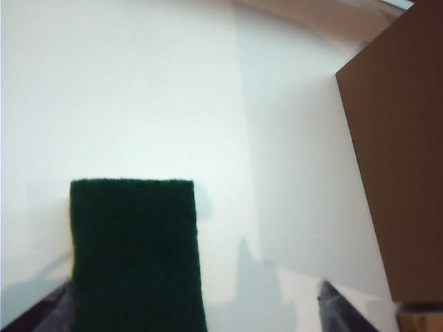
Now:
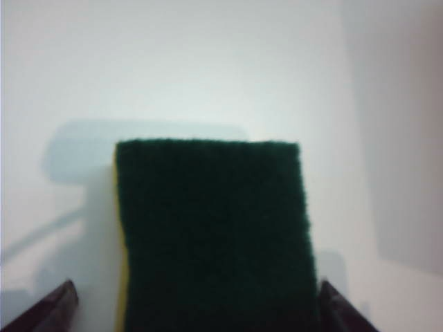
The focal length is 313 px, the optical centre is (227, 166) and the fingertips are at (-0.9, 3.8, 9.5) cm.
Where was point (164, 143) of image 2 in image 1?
[102, 181]
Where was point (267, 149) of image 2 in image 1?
[172, 184]
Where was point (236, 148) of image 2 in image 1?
[150, 184]
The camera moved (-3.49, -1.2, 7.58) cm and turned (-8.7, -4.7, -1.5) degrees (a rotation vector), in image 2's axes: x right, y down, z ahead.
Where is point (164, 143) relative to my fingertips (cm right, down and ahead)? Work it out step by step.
Match in image 1: (102, 181)
Lens distortion: small
Without the rotation = (102, 181) rotated by (8.7, 4.7, 1.5) degrees = (131, 131)
Parallax in x = 131 - 164 = -33 px
Pixels from centre = 131 - 227 = -96 px
Depth = (focal length × move right - pixels from centre × move ahead) / parallax = (313 × (-3.49) - (-96) × 7.58) / (-33) = (-1092.37 - (-727.68)) / (-33) = -364.69 / (-33) = 11.1 cm
Right of the camera = (x - centre x) × depth / focal length = (164 - 227) × 11.1 / 313 = -2.2 cm
Down from the camera = (y - centre y) × depth / focal length = (143 - 166) × 11.1 / 313 = -0.8 cm
From the fingertips = (right, down, depth) - fingertips = (-2.2, -0.8, 11.1) - (-0.9, 3.8, 9.5) = (-1.3, -4.6, 1.6) cm
Between the fingers? no
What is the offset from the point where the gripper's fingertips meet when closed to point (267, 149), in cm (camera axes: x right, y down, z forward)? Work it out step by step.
Match in image 1: (172, 184)
Lens distortion: small
Without the rotation = (172, 184) rotated by (8.7, 4.7, 1.5) degrees = (198, 135)
Parallax in x = 198 - 267 = -69 px
Pixels from centre = 198 - 227 = -29 px
Depth = (focal length × move right - pixels from centre × move ahead) / parallax = (313 × (-3.49) - (-29) × 7.58) / (-69) = (-1092.37 - (-219.82)) / (-69) = -872.55 / (-69) = 12.6 cm
Right of the camera = (x - centre x) × depth / focal length = (267 - 227) × 12.6 / 313 = 1.6 cm
Down from the camera = (y - centre y) × depth / focal length = (149 - 166) × 12.6 / 313 = -0.7 cm
From the fingertips = (right, down, depth) - fingertips = (1.6, -0.7, 12.6) - (-0.9, 3.8, 9.5) = (2.5, -4.5, 3.1) cm
Between the fingers? no
